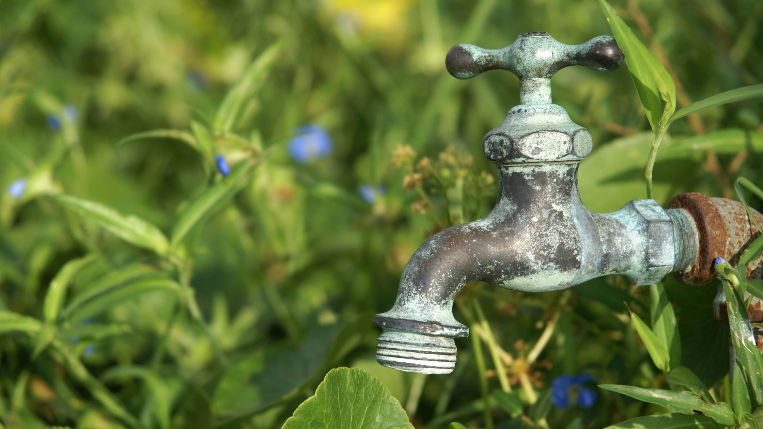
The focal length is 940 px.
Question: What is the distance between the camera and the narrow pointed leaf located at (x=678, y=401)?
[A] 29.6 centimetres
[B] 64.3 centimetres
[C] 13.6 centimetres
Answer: [A] 29.6 centimetres

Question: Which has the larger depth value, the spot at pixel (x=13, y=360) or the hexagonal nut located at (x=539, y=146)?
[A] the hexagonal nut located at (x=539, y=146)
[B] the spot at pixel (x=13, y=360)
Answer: [B] the spot at pixel (x=13, y=360)

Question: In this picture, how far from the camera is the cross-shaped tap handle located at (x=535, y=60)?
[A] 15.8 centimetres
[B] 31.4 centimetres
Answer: [B] 31.4 centimetres

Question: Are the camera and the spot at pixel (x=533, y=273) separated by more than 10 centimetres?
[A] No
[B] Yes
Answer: [B] Yes

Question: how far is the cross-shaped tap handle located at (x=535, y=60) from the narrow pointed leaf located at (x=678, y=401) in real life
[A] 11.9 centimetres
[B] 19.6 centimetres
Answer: [A] 11.9 centimetres

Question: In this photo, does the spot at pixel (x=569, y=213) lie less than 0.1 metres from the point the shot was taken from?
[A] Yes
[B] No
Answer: [B] No

